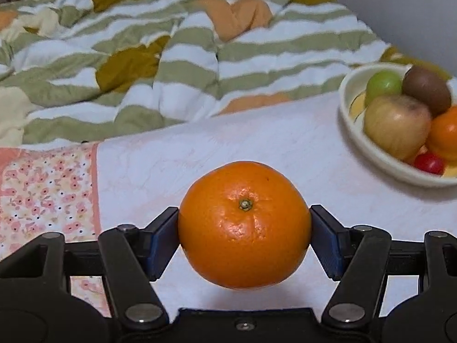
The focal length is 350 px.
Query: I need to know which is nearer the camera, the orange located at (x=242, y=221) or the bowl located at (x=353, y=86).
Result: The orange.
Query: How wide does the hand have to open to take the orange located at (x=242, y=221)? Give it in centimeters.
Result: 5.4 cm.
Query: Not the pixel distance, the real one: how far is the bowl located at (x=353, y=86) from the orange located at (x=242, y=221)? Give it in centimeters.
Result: 31.4 cm.
